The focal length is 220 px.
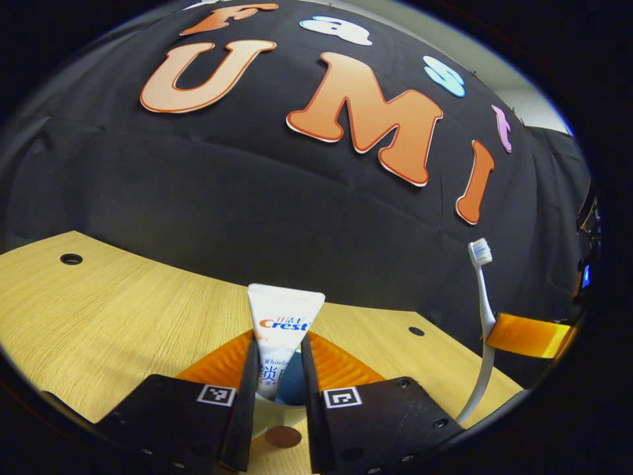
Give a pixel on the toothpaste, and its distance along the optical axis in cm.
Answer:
(285, 310), 11.6 cm

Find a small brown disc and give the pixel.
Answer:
(283,437)

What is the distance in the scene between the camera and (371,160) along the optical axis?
17.93 inches

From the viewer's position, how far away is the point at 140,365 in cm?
13.7

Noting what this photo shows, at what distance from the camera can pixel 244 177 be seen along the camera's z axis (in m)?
0.40

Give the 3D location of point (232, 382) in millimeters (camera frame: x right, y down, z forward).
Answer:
(-34, 75, 68)

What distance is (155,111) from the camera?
29.7cm

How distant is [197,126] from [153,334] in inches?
18.09

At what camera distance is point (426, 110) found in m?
0.44

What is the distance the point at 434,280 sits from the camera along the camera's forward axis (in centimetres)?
62.3

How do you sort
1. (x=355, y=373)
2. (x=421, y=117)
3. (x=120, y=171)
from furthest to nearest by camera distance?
(x=421, y=117)
(x=120, y=171)
(x=355, y=373)

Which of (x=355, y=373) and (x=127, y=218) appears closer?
(x=355, y=373)

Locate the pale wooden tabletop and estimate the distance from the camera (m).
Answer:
[121, 310], 0.206 m

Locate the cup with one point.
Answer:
[265, 417]

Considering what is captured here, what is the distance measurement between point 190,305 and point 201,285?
0.273 ft

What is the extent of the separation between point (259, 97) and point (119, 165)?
1.245 ft

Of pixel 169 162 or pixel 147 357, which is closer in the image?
pixel 147 357

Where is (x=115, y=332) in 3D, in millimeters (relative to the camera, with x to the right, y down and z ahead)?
(-266, 151, 159)

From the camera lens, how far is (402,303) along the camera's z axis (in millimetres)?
622

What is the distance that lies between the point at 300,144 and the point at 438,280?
637mm

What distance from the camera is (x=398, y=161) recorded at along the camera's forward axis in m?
0.47
